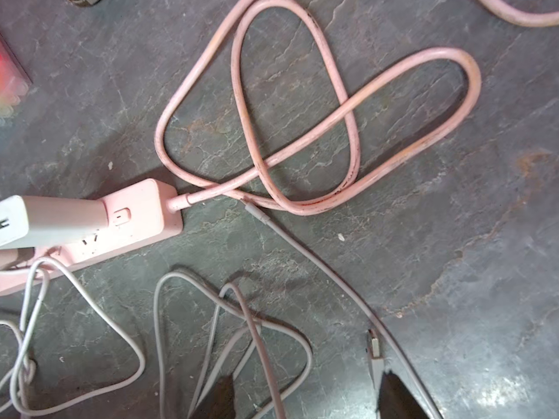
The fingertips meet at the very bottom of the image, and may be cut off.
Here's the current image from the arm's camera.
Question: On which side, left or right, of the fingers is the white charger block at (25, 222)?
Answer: left

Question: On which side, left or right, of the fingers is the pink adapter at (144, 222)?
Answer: left

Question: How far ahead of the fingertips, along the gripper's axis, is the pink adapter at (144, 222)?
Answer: approx. 14.7 centimetres

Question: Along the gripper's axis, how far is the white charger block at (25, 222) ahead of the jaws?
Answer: approx. 10.5 centimetres

